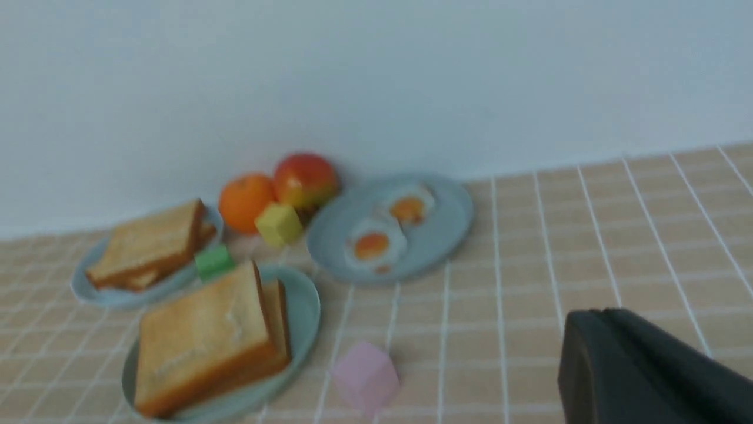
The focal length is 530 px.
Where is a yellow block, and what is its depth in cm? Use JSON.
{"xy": [278, 222], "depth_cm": 60.1}
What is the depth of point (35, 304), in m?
0.645
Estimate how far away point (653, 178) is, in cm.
56.7
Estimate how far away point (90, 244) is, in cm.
74.1
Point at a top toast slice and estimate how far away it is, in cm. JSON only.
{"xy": [153, 242], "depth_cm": 62.0}
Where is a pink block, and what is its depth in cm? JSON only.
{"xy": [365, 374], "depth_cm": 39.5}
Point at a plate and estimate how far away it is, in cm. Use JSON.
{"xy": [435, 237], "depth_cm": 56.7}
